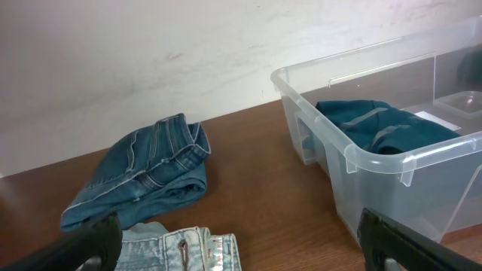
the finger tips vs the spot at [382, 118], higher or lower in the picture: lower
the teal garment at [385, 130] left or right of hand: right
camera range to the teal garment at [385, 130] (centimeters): 28
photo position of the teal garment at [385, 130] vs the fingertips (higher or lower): higher
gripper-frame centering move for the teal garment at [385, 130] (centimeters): 17 right, 5 down
